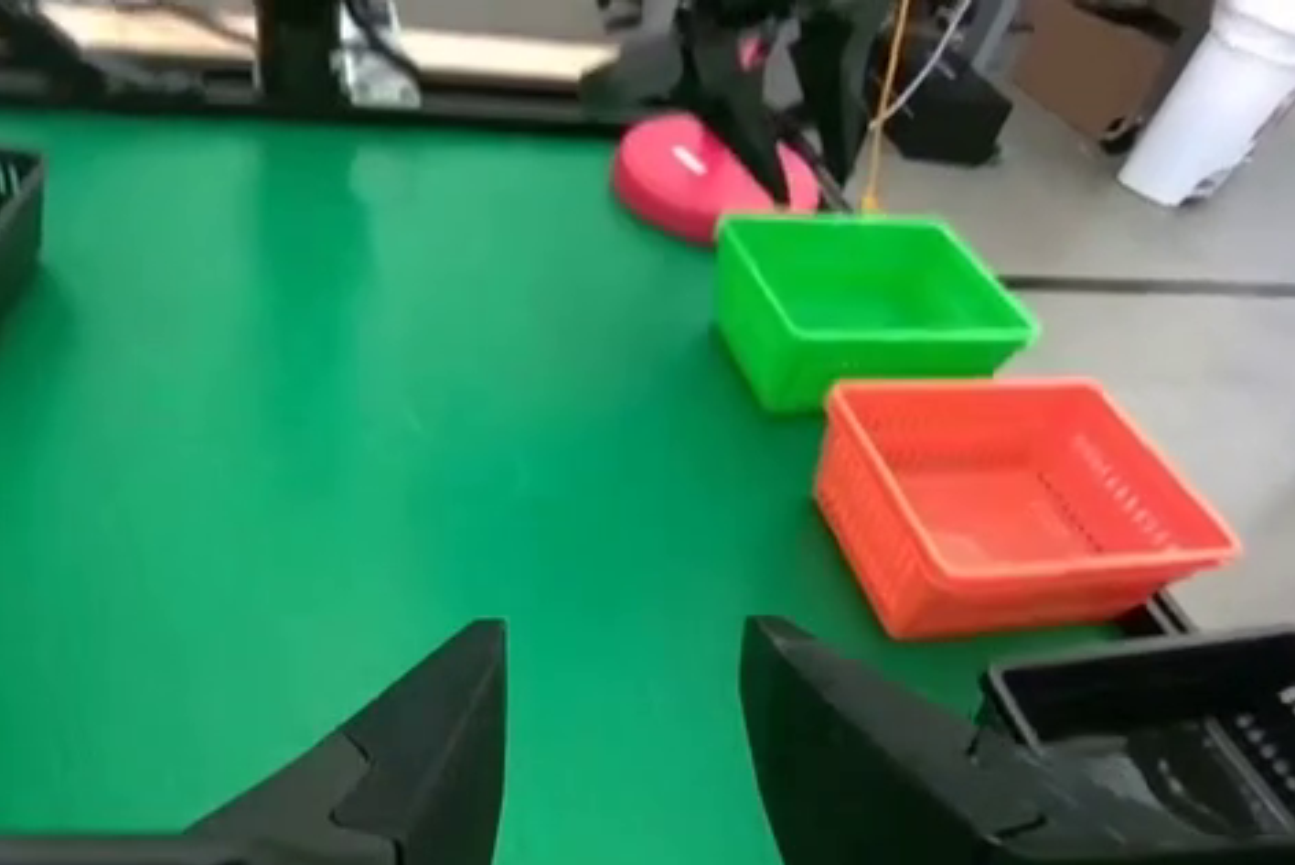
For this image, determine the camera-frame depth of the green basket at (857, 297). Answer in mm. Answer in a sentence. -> Along the camera's viewing axis, the green basket at (857, 297) is 553 mm out.
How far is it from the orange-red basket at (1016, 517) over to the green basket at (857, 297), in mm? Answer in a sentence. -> From the orange-red basket at (1016, 517) to the green basket at (857, 297) it is 177 mm.
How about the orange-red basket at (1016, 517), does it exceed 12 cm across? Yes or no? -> yes
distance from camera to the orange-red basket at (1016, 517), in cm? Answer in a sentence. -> Looking through the camera, the orange-red basket at (1016, 517) is about 44.7 cm away.
